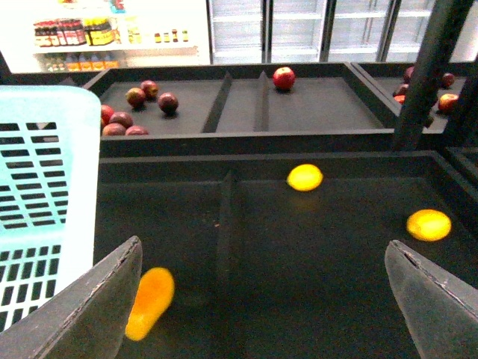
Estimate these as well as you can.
Hand cam up/down from the tool axis for the elongated yellow-orange mango:
Down
end effector to the elongated yellow-orange mango axial:
8.5 inches
fingers to the light teal slotted plastic basket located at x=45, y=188 forward along the gripper's axis:
8.6 inches
